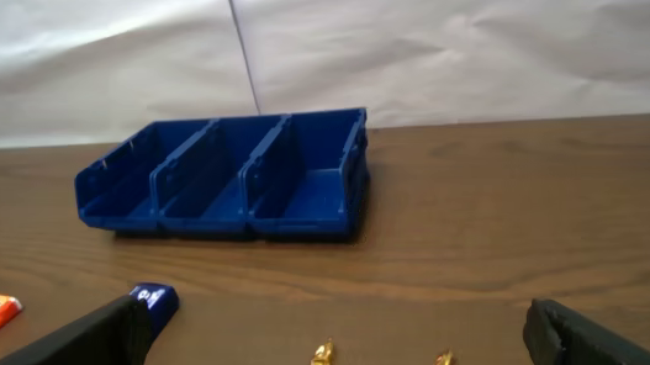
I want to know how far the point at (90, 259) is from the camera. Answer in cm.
Roughly 44.7 centimetres

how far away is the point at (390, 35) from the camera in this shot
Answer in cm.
Roughly 54.6 centimetres

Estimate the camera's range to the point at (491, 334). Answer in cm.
Roughly 28.2 centimetres

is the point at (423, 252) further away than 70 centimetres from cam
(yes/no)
No

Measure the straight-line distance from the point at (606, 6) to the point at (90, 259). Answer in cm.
Roughly 66.8 centimetres

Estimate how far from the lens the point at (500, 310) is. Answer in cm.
Roughly 29.8 centimetres

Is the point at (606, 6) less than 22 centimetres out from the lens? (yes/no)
No

